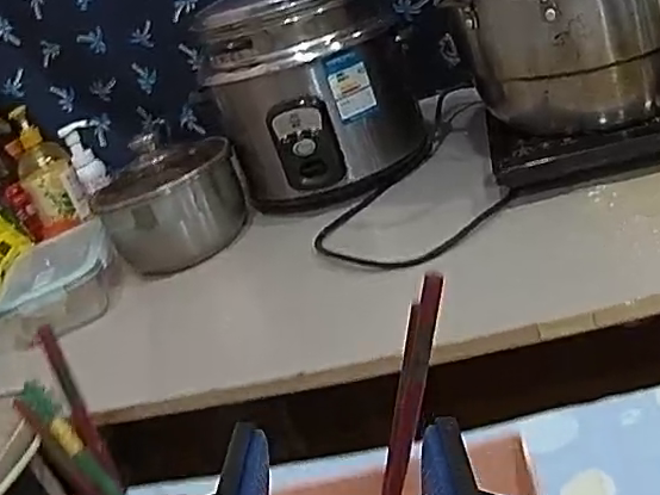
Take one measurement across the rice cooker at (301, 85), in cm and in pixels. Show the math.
True span ~ 23.2 cm
Edges: (214, 110), (404, 57)
Apparent span = sqrt((404 - 214)**2 + (110 - 57)**2) = 197 px
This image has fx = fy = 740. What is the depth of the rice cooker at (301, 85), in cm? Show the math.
Distance from the camera = focal length * true span / apparent span = 740 * 23.2 / 197 = 87.1 cm
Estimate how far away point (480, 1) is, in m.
0.667
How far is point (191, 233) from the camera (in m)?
0.853
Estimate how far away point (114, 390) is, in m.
0.667
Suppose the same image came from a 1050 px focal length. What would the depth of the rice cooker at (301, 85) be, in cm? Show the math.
Distance from the camera = focal length * true span / apparent span = 1050 * 23.2 / 197 = 123.7 cm
